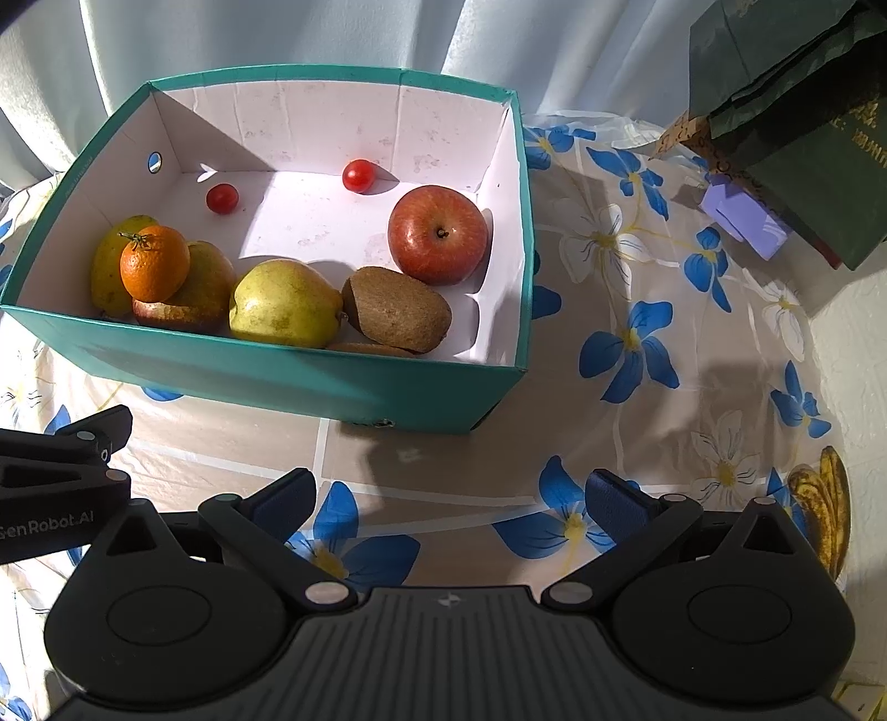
teleop here, will the kiwi at pixel [389, 306] fit between the pads at 2 cm open? True or false?
Answer: false
Tell me how far into the scene the orange sits, measured from the camera. [centimetres] Leave out the unit.
Answer: 16.4
How much is the width of the red apple at pixel [436, 229], in centimetres? Leave out the unit.
Answer: 6.4
